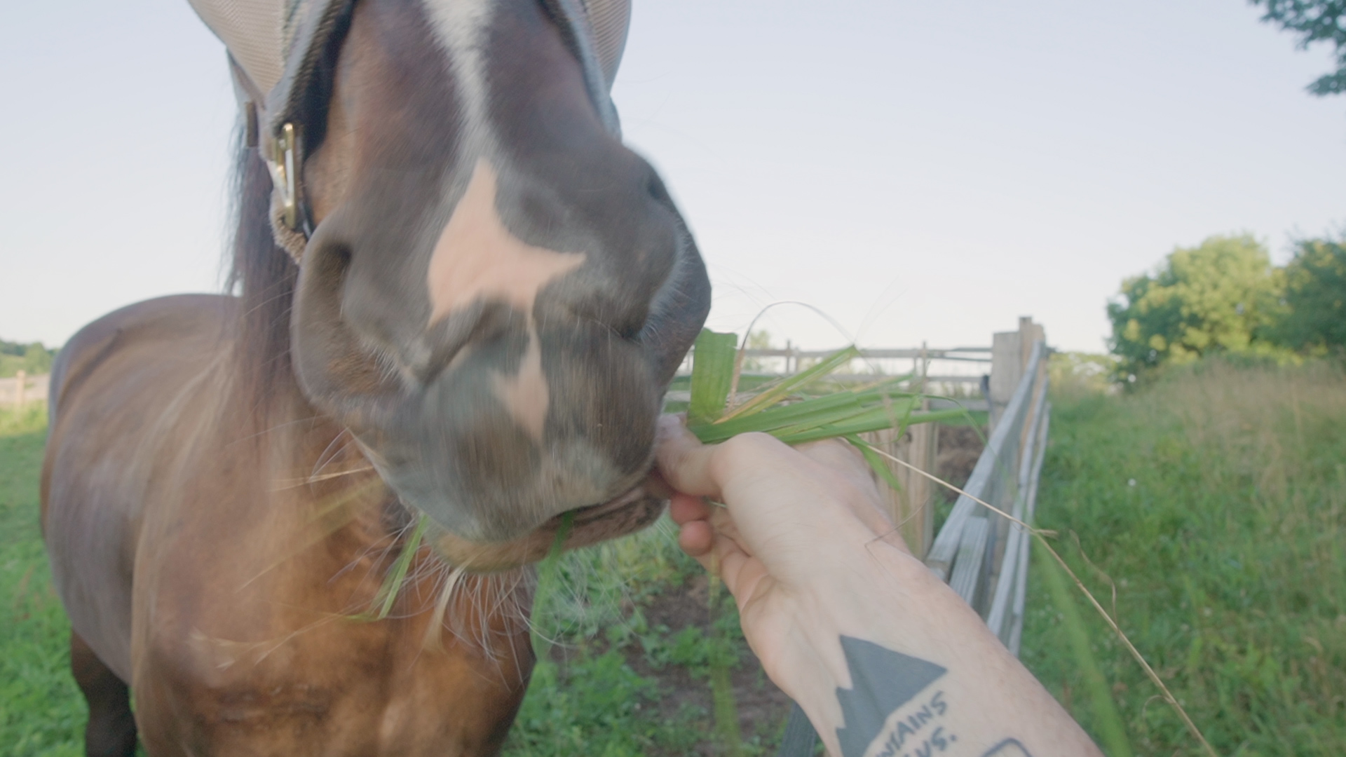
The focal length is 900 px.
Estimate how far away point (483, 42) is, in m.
0.431
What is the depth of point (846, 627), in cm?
38.9
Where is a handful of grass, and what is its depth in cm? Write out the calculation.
Location: (800, 401)
Opposite edges: (692, 385), (964, 415)
Size in the image = √((964 - 692)² + (415 - 385)²) = 274 px
Physical size ≈ 15.0 cm
Distance from the camera = focal length · physical size / size in the image = 900 · 15.0 / 274 = 49.3 cm
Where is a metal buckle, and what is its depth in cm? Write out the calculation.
Location: (286, 172)
Opposite edges: (283, 125), (292, 230)
Size in the image = √((292 - 283)² + (230 - 125)²) = 105 px
Physical size ≈ 5.8 cm
Distance from the camera = focal length · physical size / size in the image = 900 · 5.8 / 105 = 49.7 cm
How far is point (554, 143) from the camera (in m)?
0.401
